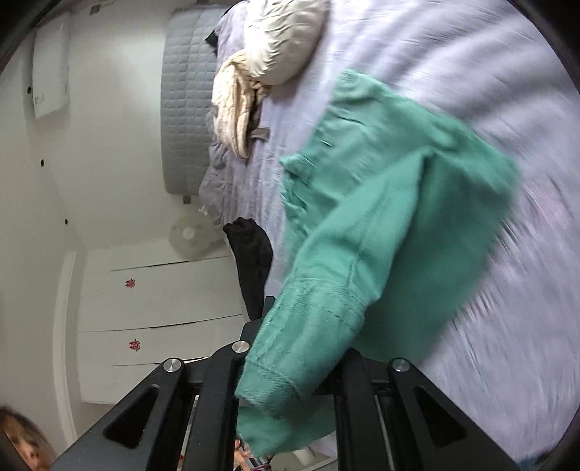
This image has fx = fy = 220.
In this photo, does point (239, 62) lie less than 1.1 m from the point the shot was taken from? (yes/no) yes
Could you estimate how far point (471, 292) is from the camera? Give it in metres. 0.145 m
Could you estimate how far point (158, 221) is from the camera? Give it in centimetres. 199.8 cm
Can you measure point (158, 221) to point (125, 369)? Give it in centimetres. 145.6 cm
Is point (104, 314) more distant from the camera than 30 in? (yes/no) yes
